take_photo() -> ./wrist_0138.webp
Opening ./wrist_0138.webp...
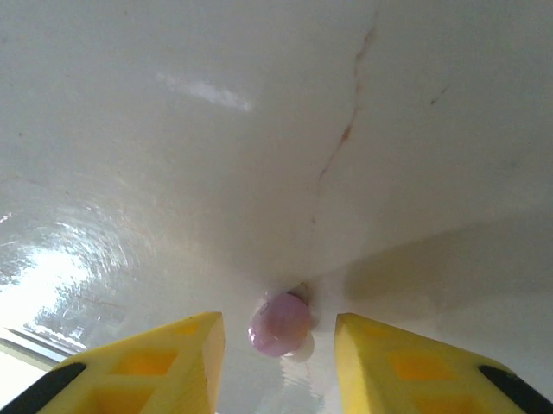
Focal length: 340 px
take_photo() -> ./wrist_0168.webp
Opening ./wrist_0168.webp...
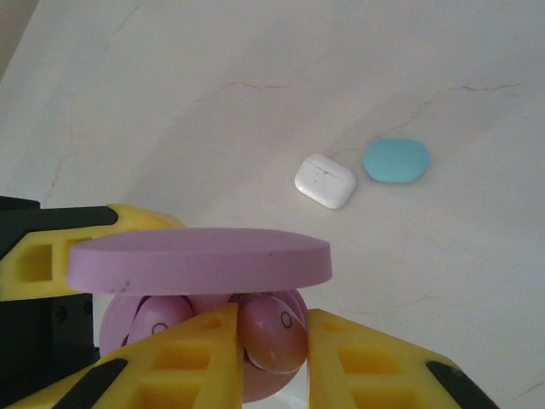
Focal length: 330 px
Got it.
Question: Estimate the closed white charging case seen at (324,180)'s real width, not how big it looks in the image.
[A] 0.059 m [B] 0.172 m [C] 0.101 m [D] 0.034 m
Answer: [A] 0.059 m

